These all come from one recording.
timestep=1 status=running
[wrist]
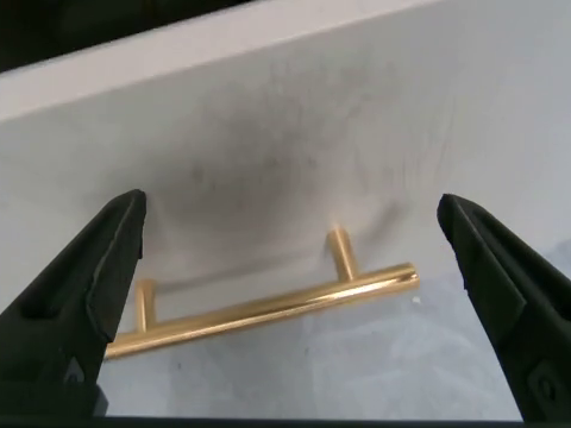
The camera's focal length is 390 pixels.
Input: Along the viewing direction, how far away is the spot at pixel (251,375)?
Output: 0.607 m
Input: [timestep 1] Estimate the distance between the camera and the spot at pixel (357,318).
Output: 0.627 m
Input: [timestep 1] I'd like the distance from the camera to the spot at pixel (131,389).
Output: 0.620 m
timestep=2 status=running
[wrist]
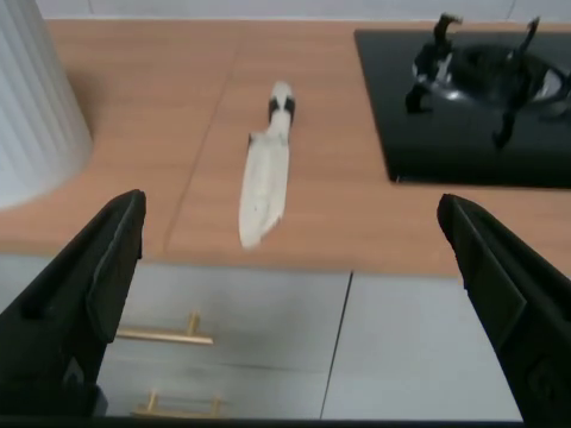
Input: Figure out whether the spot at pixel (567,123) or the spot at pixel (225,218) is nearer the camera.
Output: The spot at pixel (225,218)
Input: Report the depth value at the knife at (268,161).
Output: 0.382 m
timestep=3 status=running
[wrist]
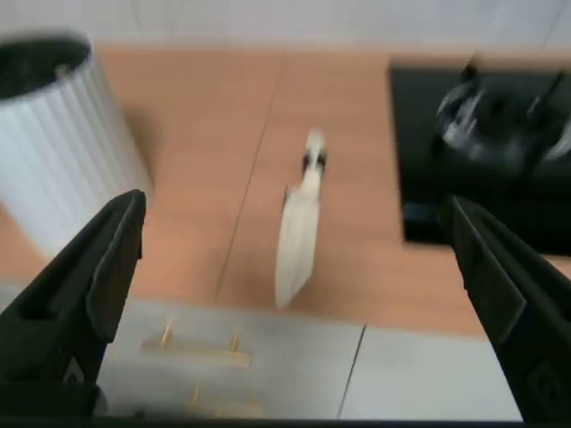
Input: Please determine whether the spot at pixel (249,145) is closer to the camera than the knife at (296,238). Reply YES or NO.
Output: NO
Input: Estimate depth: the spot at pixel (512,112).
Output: 0.584 m
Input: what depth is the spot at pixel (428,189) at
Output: 0.508 m
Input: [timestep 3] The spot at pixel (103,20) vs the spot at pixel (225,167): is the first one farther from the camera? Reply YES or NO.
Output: YES
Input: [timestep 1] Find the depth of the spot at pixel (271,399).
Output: 0.588 m
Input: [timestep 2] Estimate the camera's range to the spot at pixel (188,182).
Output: 0.376 m
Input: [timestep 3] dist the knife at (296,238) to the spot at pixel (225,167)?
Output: 0.168 m
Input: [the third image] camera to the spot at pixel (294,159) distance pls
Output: 0.549 m
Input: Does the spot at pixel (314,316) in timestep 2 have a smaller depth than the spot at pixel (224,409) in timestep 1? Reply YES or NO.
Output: YES
